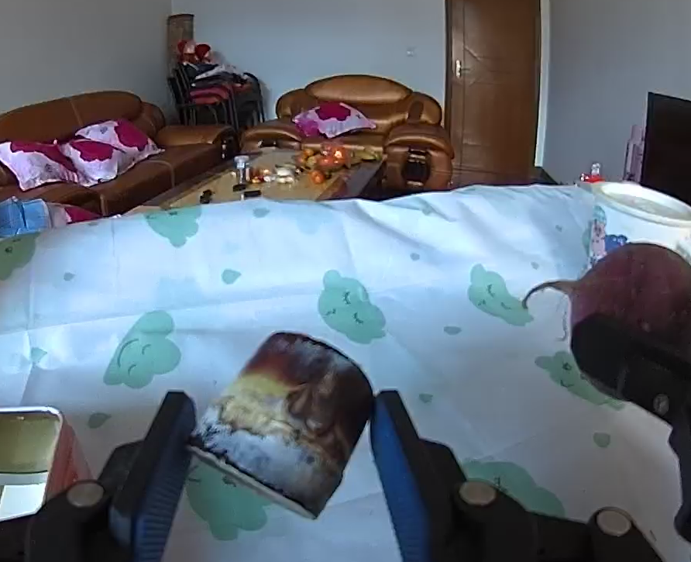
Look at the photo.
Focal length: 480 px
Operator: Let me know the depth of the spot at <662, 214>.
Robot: 32.2 cm
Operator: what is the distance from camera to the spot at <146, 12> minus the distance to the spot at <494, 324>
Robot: 315.7 cm
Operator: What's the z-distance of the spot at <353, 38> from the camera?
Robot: 383.9 cm
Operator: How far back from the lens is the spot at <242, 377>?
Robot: 10.4 cm
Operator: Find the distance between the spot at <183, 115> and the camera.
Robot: 376.2 cm
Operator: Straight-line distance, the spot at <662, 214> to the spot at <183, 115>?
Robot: 405.9 cm
